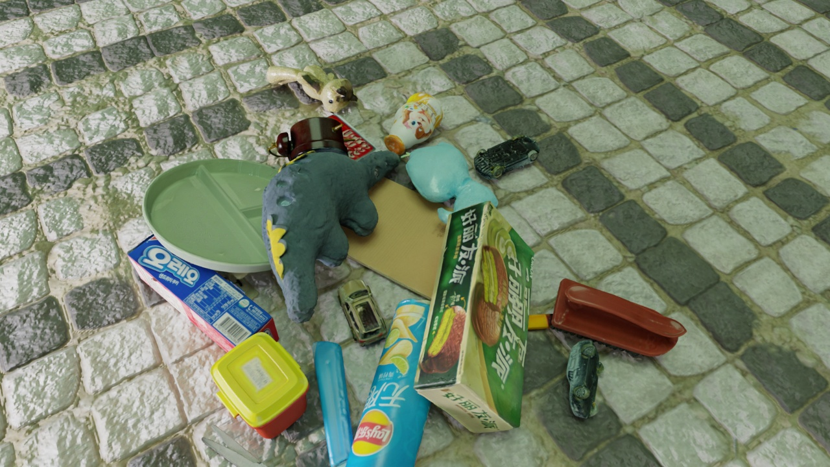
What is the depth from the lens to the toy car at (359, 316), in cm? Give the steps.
Opposite edges: (349, 281), (374, 342)
True size across the line of sight ≈ 8.1 cm
Size in the image = √((374 - 349)² + (342 - 281)²) = 66 px
Focal length ≈ 600 px
Depth = focal length · true size / size in the image = 600 · 8.1 / 66 = 73.6 cm
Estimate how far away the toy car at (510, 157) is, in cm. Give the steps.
Opposite edges: (475, 169), (538, 146)
True size across the line of sight ≈ 10.1 cm
Size in the image = √((538 - 475)² + (169 - 146)²) = 67 px
Depth = focal length · true size / size in the image = 600 · 10.1 / 67 = 90.4 cm
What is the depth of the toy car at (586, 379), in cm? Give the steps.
Opposite edges: (588, 339), (577, 417)
True size across the line of sight ≈ 8.9 cm
Size in the image = √((588 - 577)² + (417 - 339)²) = 79 px
Depth = focal length · true size / size in the image = 600 · 8.9 / 79 = 67.6 cm
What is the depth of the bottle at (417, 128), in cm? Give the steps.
Opposite edges: (433, 96), (392, 152)
True size across the line of sight ≈ 10.5 cm
Size in the image = √((433 - 392)² + (152 - 96)²) = 69 px
Depth = focal length · true size / size in the image = 600 · 10.5 / 69 = 91.3 cm
